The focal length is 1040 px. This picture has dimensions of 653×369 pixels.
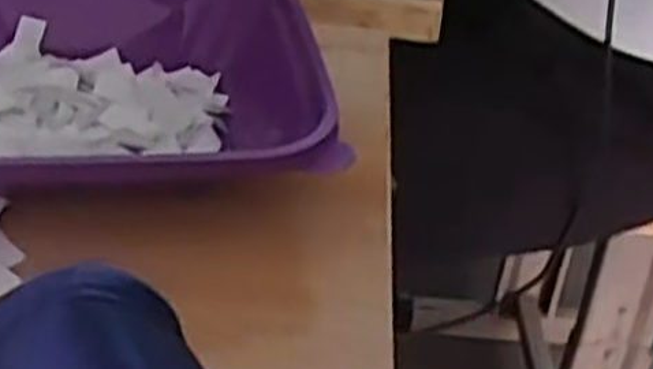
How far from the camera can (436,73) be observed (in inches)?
30.18

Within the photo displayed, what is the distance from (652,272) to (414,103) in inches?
13.05

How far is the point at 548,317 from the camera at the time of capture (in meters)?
1.24

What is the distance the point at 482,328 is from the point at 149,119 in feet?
2.92

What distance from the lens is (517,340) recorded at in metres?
1.26

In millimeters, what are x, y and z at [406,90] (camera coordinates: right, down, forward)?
(60, -70, 782)

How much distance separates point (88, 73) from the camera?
0.46 meters

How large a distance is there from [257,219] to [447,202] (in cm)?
41.7

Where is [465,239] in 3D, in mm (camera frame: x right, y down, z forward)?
(107, 43, 810)

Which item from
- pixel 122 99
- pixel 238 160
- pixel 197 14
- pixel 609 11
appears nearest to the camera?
pixel 238 160

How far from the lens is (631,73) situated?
78.0cm

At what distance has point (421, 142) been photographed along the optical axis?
0.79 metres

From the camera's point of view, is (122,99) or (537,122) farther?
(537,122)

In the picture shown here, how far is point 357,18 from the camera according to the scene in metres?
0.52

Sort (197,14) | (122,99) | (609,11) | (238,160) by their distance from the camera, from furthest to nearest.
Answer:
(609,11) > (197,14) > (122,99) > (238,160)

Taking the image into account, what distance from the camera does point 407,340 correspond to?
1189 mm

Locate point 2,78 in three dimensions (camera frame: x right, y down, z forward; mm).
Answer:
(-142, -46, 448)

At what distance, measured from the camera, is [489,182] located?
0.80 metres

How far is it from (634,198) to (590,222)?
0.04 m

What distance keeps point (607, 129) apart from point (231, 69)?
1.332 feet

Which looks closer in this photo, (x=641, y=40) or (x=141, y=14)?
(x=141, y=14)

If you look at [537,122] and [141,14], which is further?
[537,122]
